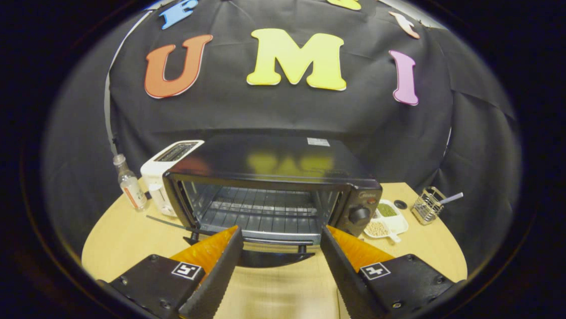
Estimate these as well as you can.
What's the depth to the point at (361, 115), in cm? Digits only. 52.8
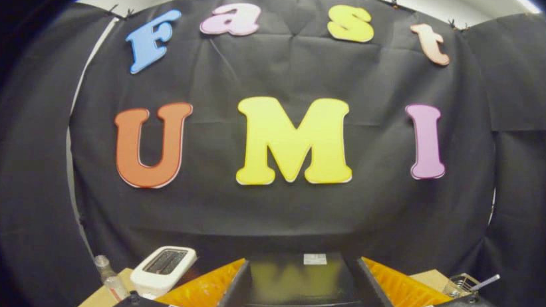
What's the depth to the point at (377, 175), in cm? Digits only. 58.6
